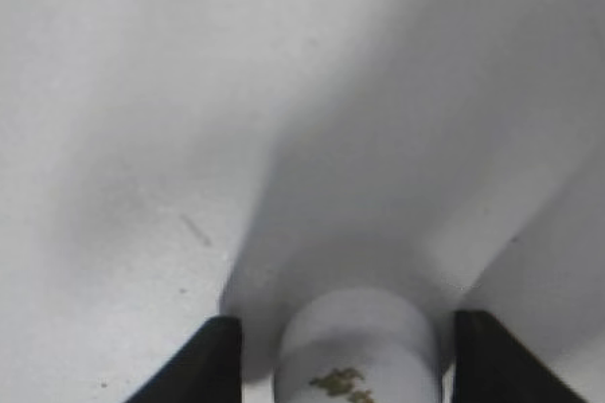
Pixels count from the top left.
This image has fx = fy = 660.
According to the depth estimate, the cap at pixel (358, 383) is 0.102 m from the camera.
